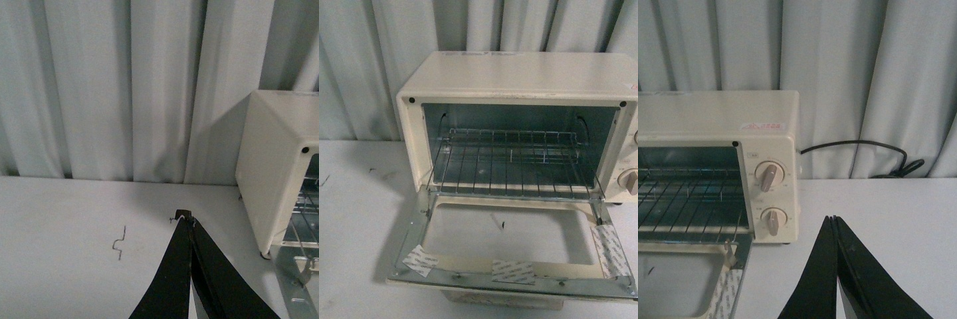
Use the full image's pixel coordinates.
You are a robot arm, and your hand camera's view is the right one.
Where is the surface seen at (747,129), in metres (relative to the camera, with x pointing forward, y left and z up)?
(0.324, 0.060, 0.037)

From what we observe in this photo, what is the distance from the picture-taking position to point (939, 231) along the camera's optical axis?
1.482ft

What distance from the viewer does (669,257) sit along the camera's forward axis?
40.5 centimetres

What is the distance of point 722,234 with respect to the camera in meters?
0.393

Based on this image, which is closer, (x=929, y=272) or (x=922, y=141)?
(x=929, y=272)

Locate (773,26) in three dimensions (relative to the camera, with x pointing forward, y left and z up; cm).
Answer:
(43.7, 4.0, 21.9)

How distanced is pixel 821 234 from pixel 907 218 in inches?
17.65

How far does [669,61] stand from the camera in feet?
1.525

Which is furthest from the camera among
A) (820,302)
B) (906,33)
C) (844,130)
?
(844,130)

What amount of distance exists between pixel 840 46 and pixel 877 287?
0.439 meters

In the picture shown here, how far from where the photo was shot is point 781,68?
0.463 m

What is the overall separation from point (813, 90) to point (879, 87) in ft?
0.377

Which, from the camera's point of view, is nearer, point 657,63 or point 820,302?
point 820,302

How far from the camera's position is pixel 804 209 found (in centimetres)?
50.3

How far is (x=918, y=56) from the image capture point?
433 mm

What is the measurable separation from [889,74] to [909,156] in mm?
200

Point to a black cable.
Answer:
(875, 143)

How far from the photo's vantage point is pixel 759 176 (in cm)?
33.2
